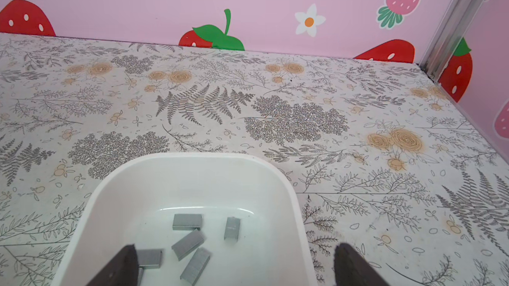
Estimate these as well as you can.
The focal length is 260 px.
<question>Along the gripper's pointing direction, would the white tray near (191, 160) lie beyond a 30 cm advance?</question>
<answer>Nope</answer>
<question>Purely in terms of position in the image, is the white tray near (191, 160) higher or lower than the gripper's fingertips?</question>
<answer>Higher</answer>
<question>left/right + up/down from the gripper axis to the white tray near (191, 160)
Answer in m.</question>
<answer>Left 0.039 m, down 0.054 m</answer>
